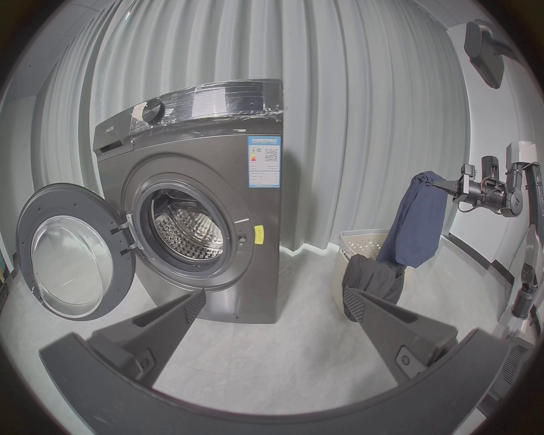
closer to camera: pixel (388, 226) or pixel (352, 127)? -> Should be pixel (352, 127).
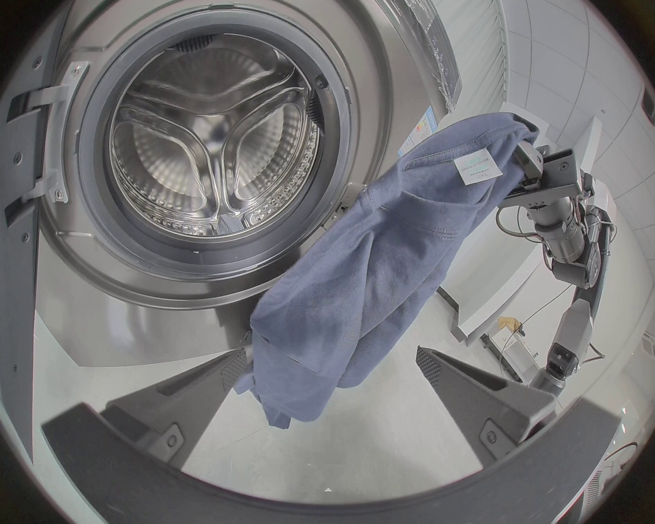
closer to camera: pixel (166, 293) or the drum near (209, 138)? -> Should be pixel (166, 293).
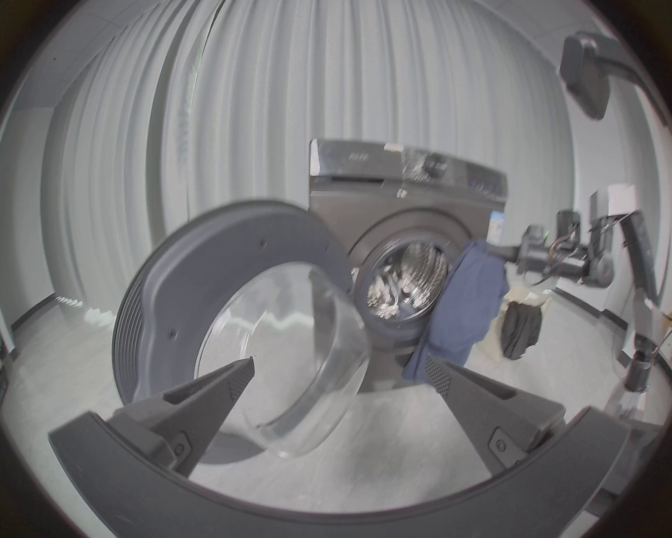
closer to camera: the open door near (238, 315) or pixel (380, 134)? -> Should be the open door near (238, 315).
